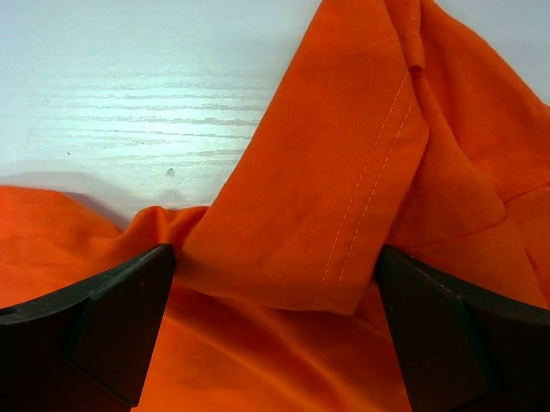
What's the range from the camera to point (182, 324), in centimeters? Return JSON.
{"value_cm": 14.5}
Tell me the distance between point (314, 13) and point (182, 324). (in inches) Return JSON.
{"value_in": 5.8}
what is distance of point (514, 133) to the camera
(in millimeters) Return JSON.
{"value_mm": 132}
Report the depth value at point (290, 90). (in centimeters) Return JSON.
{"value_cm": 13.9}
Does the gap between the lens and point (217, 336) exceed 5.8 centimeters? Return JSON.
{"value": true}
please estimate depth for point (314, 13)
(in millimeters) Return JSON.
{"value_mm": 148}
